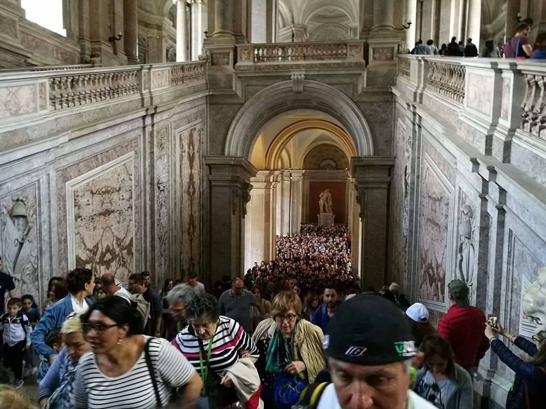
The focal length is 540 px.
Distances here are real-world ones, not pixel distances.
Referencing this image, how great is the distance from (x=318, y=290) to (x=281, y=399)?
6865 mm

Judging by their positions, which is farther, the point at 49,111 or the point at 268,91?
the point at 268,91

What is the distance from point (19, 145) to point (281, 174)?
82.9 ft

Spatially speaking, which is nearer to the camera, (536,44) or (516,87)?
(516,87)

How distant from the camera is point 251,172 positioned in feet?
55.0

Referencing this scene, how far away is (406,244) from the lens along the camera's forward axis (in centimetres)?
1066

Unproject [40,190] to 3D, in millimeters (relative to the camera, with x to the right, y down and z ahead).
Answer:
(-2904, -181, 6785)

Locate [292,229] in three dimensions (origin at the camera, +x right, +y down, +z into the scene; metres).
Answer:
(1.13, 1.47, 32.38)

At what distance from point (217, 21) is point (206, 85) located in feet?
6.15

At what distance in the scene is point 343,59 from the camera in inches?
563

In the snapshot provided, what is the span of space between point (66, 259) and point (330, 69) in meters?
9.28

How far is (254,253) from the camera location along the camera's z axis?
2336cm

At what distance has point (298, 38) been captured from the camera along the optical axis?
103ft

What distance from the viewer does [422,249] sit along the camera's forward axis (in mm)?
9188

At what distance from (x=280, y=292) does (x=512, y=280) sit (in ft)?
6.92

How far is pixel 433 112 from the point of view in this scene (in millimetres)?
7840

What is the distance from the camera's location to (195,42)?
2038 cm

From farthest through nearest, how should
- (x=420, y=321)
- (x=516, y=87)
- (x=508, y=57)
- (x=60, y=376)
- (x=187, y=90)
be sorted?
(x=187, y=90) → (x=508, y=57) → (x=516, y=87) → (x=420, y=321) → (x=60, y=376)

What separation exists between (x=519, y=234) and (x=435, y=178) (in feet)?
11.7

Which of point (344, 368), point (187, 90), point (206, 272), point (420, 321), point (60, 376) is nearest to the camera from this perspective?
point (344, 368)

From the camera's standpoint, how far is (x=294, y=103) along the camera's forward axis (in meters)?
15.5

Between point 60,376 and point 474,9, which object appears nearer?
point 60,376

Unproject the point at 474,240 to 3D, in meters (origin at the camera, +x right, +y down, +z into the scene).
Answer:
(2.05, 0.37, 5.54)
